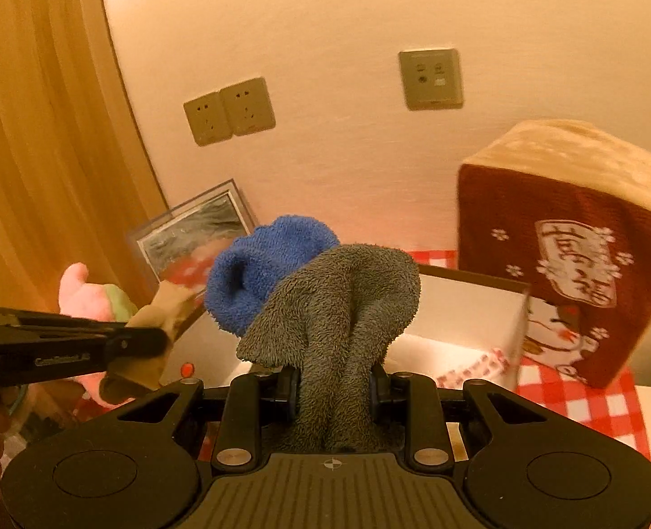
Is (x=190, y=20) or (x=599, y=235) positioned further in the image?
(x=190, y=20)

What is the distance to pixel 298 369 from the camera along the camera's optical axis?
0.359 feet

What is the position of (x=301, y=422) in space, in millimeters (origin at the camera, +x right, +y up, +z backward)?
(-7, -48, -95)

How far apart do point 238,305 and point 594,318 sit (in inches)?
12.41

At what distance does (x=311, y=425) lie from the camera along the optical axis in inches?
3.72

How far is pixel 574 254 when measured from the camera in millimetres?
241

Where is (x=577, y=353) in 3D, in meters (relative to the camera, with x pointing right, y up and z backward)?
(0.270, -0.092, -0.276)

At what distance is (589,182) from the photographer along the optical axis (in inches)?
8.18

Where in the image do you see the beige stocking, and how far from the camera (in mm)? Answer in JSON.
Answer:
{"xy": [171, 305], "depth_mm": 236}

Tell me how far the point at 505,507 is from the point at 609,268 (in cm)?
28.1

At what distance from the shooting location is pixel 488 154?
29.2 centimetres

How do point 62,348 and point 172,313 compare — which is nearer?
point 62,348

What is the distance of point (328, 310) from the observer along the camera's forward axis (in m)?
0.118

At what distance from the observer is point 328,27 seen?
0.402m

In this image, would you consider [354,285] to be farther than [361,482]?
Yes

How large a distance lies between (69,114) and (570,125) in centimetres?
75.4

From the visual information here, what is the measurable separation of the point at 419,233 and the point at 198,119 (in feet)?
1.454

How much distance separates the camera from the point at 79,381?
1.206 feet
